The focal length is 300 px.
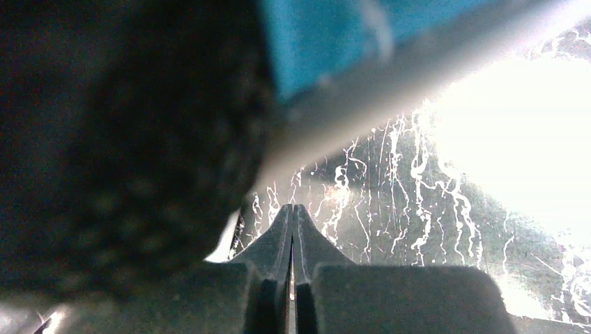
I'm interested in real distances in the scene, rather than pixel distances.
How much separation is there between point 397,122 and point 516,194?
0.18 meters

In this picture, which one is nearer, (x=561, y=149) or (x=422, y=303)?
(x=422, y=303)

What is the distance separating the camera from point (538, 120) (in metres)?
0.36

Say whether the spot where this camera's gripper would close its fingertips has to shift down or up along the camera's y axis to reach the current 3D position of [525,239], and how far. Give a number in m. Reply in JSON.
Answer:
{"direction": "down", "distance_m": 0.061}

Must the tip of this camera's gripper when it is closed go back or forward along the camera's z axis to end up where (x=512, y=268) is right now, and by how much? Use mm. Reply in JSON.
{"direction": "forward", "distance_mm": 203}

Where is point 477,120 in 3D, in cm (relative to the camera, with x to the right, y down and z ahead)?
(24.3, -6.7, 40.0)

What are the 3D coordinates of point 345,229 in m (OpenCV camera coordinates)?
(0.081, 0.099, 0.497)

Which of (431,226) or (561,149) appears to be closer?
(561,149)

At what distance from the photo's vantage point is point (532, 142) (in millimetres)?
358

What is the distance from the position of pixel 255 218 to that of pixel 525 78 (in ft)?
1.65

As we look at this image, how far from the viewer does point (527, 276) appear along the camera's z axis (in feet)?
1.12

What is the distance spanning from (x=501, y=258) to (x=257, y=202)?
1.411 ft

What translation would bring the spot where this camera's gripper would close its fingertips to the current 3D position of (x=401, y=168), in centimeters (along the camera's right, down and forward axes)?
(16.1, -2.3, 30.5)

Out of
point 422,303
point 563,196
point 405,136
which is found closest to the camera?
point 422,303

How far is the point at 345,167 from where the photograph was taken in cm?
51.5

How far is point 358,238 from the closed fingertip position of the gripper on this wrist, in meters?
0.36

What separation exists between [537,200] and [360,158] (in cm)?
23.8

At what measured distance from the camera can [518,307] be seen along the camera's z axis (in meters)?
0.34

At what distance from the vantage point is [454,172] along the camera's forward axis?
0.41 meters

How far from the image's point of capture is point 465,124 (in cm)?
40.8

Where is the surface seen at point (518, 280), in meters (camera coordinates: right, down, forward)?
(0.260, 0.129, 0.347)

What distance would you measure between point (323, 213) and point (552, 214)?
12.23 inches

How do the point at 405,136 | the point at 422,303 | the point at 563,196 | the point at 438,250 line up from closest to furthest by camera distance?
the point at 422,303, the point at 563,196, the point at 438,250, the point at 405,136

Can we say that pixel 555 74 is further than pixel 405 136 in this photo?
No

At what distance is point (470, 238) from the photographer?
0.38 meters

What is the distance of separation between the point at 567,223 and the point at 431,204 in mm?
143

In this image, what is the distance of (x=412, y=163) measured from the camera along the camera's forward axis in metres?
0.45
